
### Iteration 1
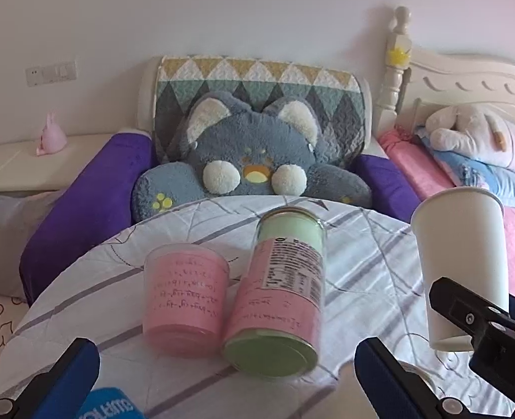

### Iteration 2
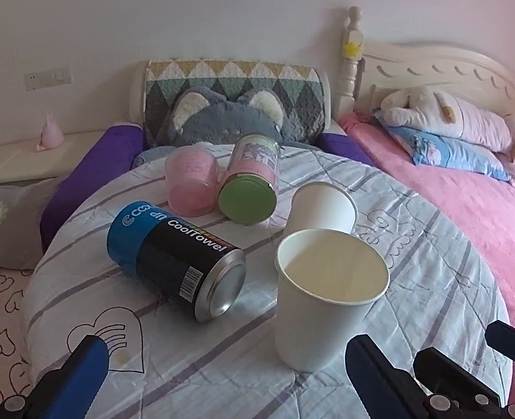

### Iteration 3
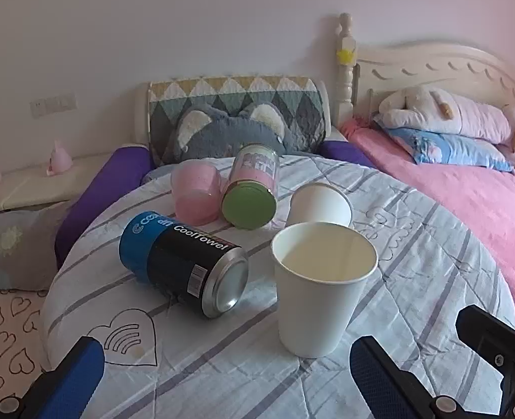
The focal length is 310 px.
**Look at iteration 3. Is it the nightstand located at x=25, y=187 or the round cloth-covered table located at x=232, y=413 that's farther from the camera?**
nightstand

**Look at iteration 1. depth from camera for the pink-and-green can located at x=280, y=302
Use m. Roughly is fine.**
0.19

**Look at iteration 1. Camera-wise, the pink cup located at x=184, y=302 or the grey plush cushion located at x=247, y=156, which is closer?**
pink cup

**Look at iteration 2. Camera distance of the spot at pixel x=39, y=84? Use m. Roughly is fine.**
1.07

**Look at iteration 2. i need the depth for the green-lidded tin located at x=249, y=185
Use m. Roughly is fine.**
0.33

